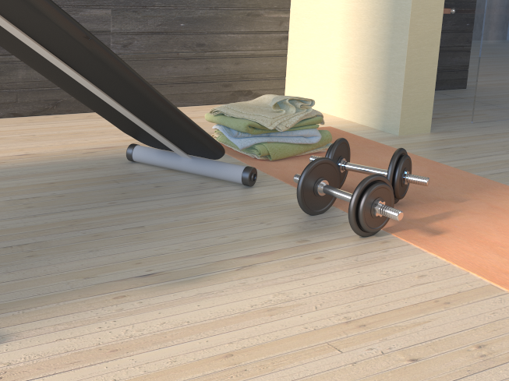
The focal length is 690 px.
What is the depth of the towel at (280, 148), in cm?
281.3
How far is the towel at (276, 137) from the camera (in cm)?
278.8
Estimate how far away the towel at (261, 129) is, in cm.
279.8
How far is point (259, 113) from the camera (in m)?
2.716
